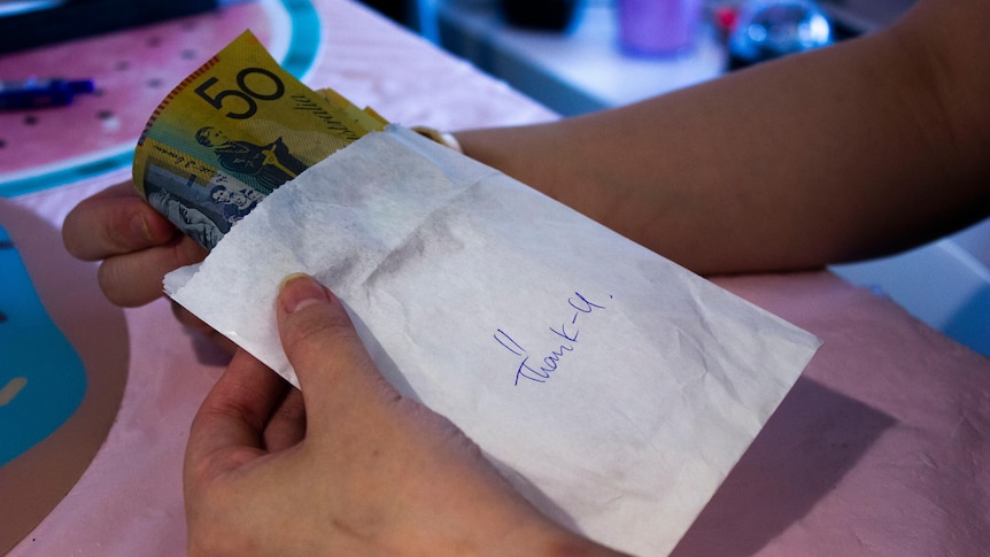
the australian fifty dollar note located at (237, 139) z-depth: 35.8 cm
